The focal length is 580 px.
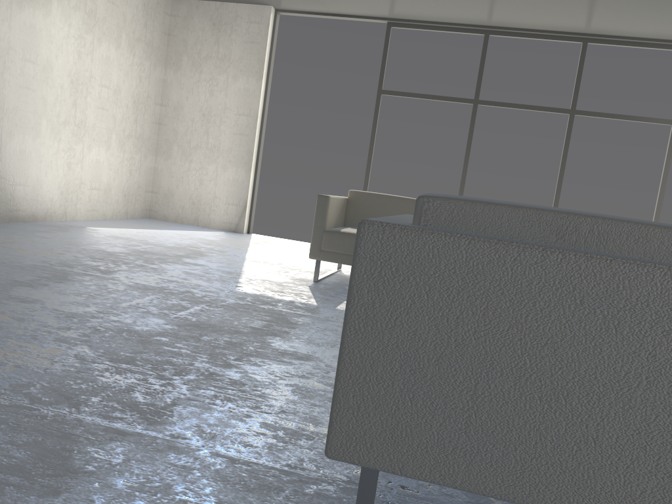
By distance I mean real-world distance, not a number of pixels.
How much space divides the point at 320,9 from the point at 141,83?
6.79 feet

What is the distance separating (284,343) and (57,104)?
3879 mm

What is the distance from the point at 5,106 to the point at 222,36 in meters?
2.65

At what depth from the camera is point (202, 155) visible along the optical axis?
6.60 metres

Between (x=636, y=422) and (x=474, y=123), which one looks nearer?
(x=636, y=422)

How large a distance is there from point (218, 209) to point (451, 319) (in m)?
5.86

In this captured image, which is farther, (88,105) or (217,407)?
(88,105)

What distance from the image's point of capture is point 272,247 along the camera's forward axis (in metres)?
5.67

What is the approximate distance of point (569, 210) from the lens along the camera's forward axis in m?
1.02

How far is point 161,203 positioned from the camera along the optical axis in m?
6.75

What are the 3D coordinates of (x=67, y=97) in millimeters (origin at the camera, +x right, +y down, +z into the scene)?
(-2385, -1372, 5165)

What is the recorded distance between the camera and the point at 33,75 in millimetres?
4744

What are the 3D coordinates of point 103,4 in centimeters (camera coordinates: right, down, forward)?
(-217, -231, 543)

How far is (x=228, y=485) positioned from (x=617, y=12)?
5.36m

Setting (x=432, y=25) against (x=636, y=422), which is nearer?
(x=636, y=422)

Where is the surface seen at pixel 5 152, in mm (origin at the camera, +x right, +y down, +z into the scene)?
(-2604, -784, 4586)

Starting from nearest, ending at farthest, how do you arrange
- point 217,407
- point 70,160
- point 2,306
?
point 217,407 < point 2,306 < point 70,160

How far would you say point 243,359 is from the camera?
6.76 ft

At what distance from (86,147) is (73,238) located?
151cm

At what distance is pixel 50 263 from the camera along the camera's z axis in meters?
3.30

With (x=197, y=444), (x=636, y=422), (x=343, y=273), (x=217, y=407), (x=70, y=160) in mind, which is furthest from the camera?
(x=70, y=160)

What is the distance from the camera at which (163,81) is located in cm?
663

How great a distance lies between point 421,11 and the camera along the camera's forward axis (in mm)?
5780
